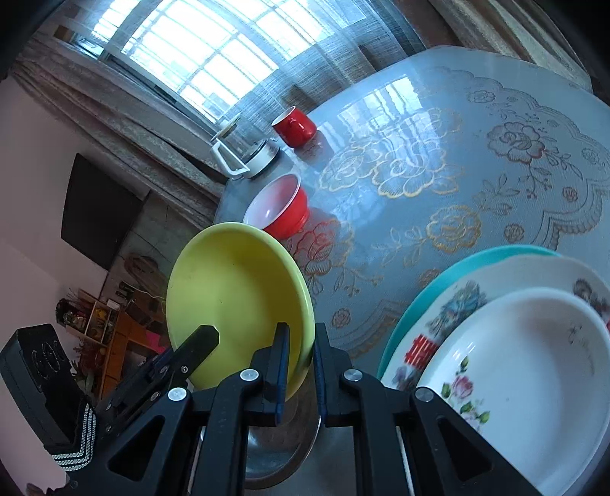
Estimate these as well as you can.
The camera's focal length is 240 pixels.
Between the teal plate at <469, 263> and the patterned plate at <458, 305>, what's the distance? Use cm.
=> 4.9 centimetres.
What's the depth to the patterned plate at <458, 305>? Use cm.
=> 12.0 centimetres.
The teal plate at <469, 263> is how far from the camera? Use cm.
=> 14.6 centimetres.
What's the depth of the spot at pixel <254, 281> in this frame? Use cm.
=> 15.5 centimetres.
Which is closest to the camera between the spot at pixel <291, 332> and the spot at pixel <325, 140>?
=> The spot at pixel <291, 332>.
